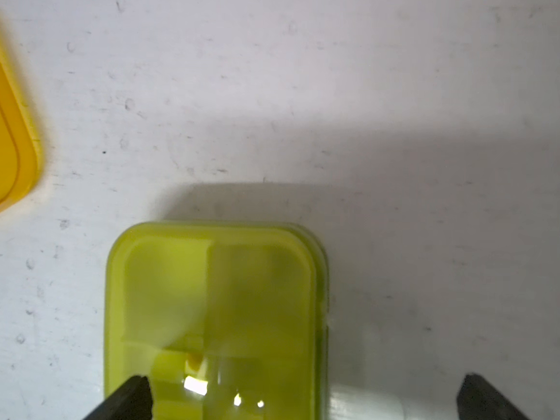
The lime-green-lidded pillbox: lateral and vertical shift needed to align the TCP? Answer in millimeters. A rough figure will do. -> left: 28 mm, up: 20 mm
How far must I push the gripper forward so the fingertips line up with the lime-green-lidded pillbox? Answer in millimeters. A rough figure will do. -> 17 mm
